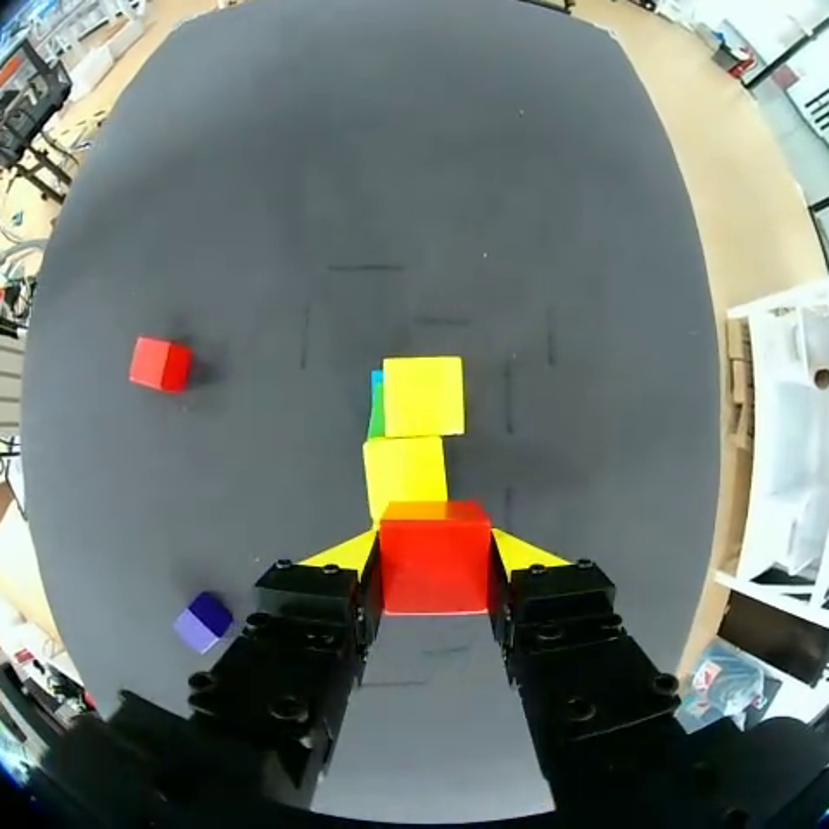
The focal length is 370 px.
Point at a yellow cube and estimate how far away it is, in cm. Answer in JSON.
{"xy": [423, 387], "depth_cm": 13.7}
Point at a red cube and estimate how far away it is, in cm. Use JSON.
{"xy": [163, 363], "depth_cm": 17.2}
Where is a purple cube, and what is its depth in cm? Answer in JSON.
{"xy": [204, 622], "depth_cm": 16.6}
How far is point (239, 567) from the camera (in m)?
0.199
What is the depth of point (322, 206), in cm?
22.0
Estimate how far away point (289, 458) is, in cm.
20.9
